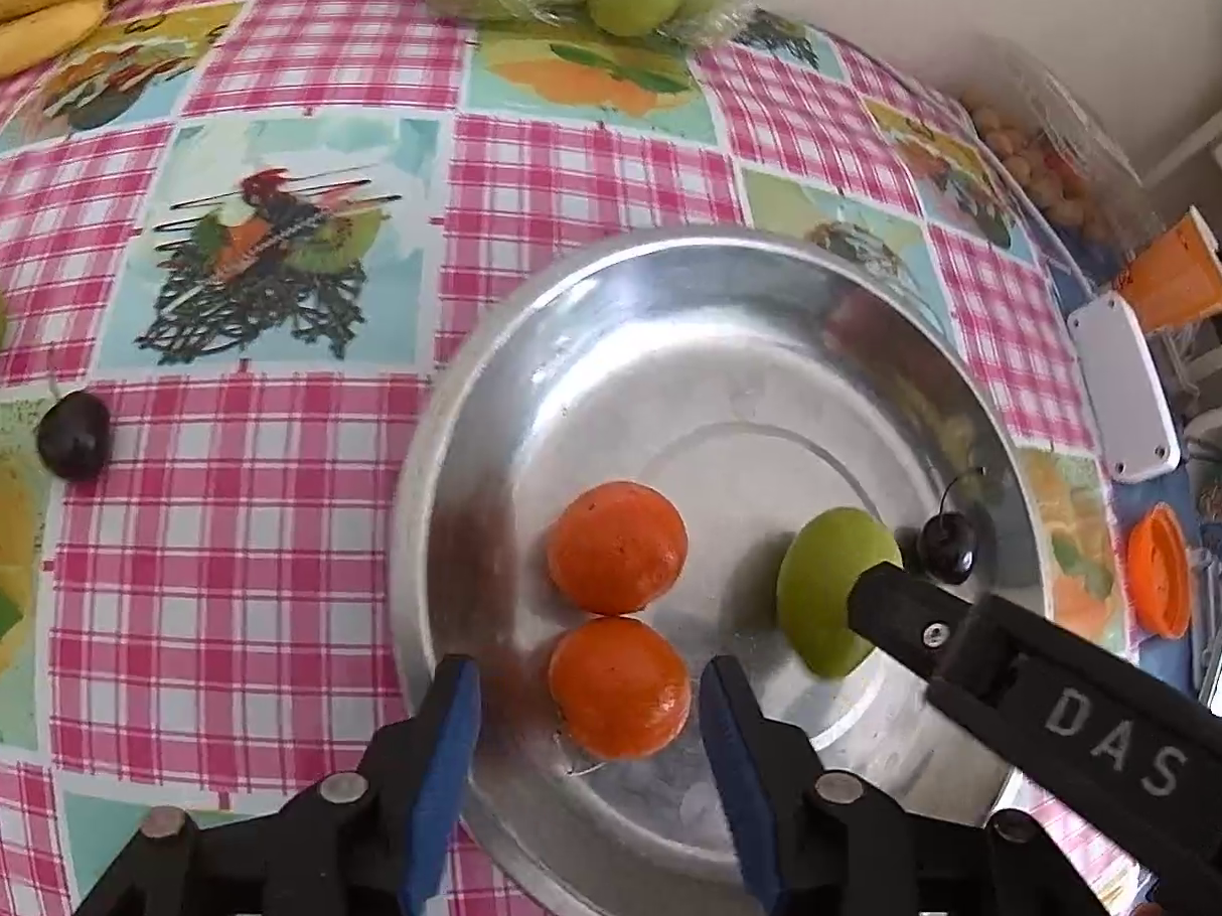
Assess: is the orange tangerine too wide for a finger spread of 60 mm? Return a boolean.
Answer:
false
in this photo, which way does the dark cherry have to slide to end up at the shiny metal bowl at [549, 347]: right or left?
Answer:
left
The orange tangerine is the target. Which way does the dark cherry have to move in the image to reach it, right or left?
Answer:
left
